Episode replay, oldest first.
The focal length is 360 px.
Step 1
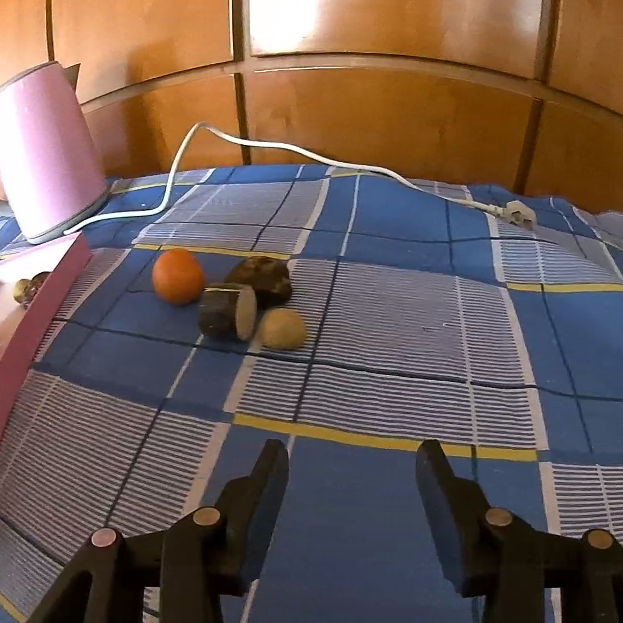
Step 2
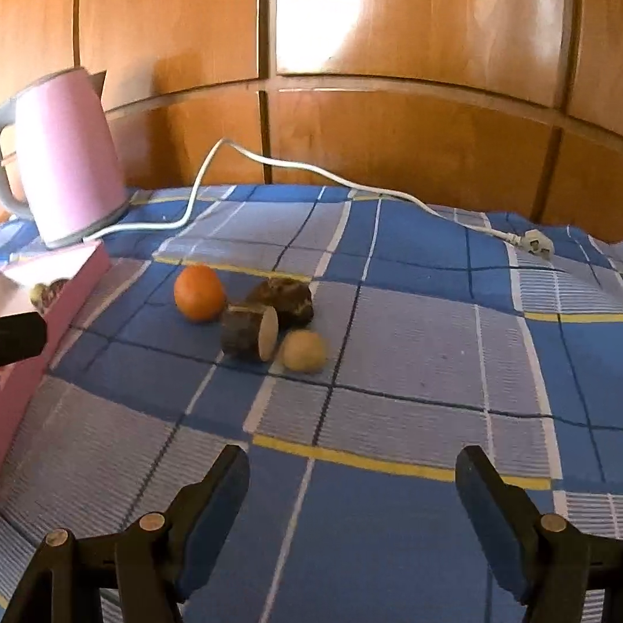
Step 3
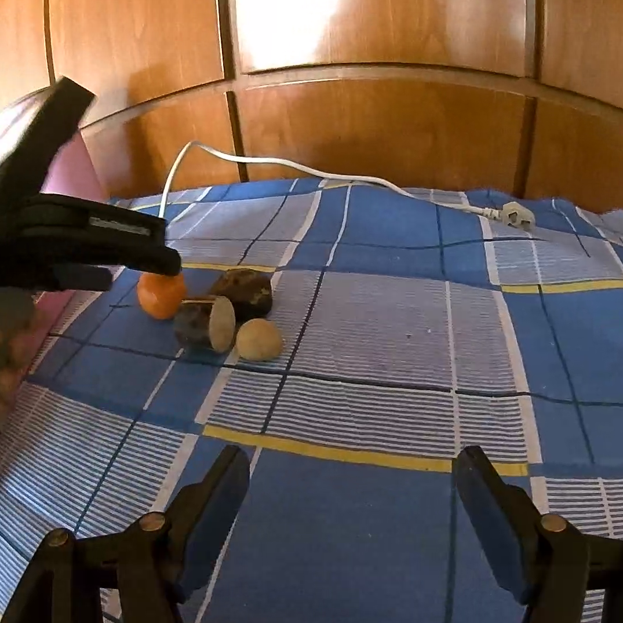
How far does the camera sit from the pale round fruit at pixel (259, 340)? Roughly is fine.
20 cm
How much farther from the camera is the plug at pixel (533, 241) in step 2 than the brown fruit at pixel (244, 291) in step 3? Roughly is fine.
10 cm
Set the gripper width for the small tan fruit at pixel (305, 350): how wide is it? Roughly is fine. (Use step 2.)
3 cm
